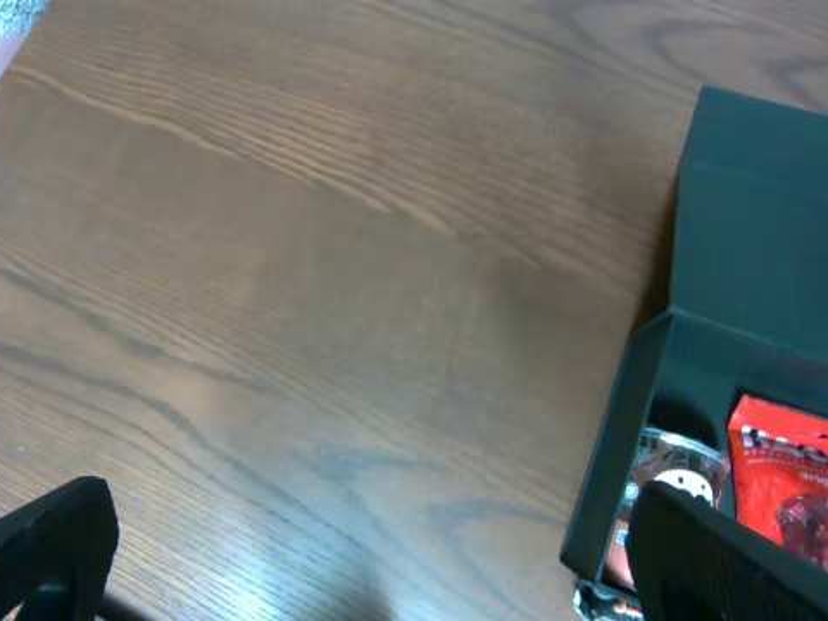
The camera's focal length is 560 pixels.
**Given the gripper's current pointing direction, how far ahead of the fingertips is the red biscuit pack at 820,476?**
Counting only the direction the gripper points, the red biscuit pack at 820,476 is ahead of the jaw tips by 21.3 cm.

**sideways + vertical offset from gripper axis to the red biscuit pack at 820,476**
The in-plane displacement from the gripper axis to the red biscuit pack at 820,476 amounts to 30.3 cm to the right and 18.9 cm down.

